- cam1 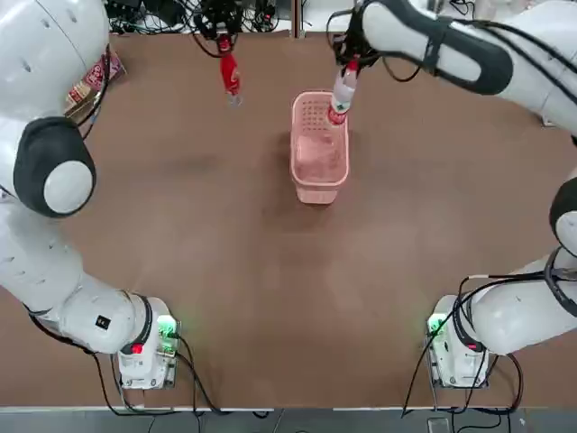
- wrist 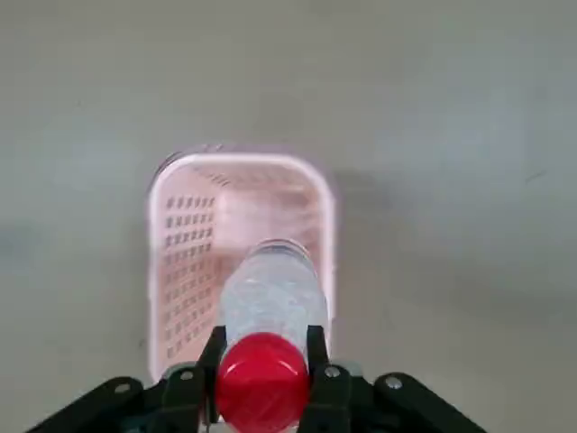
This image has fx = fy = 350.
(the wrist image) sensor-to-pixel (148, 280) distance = 55.3 cm
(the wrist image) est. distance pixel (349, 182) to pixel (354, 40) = 19.9 cm
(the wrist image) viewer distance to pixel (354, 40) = 49.1 cm
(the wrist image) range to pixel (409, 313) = 51.0 cm
